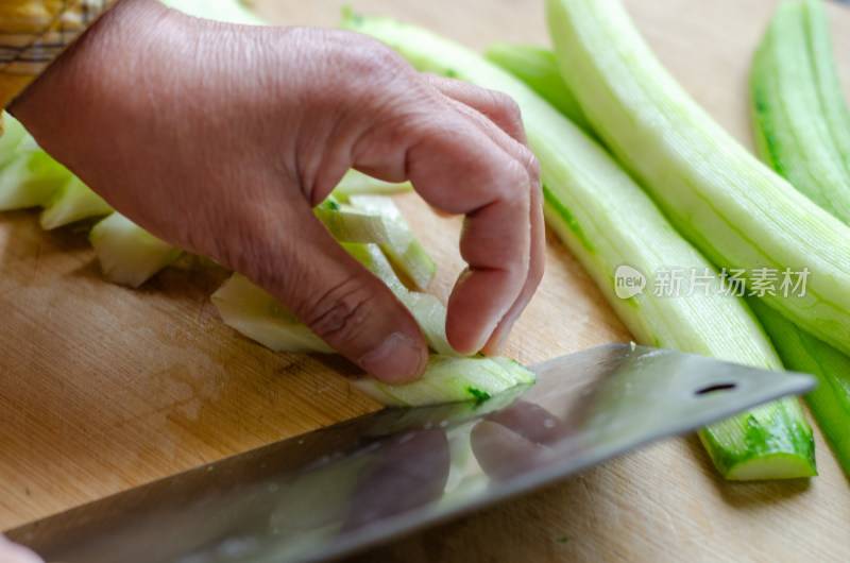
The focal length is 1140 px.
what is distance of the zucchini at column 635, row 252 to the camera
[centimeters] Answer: Around 43.0 cm.
